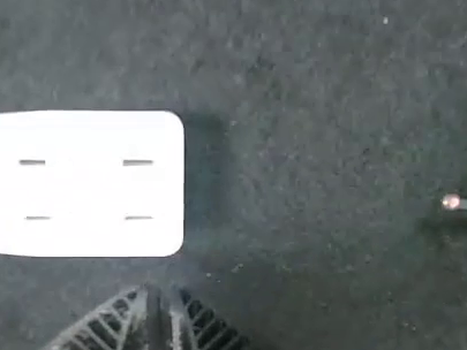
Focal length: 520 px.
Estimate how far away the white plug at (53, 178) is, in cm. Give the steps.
Actual size ≈ 3.2 cm
Edges: (53, 112), (53, 256)
Size in pixels = 256 − 112 = 144 px
Depth = focal length × actual size ÷ size in pixels = 520 × 3.2 ÷ 144 = 11.6 cm
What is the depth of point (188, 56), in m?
0.119
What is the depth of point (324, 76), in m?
0.122
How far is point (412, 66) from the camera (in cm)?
12.2
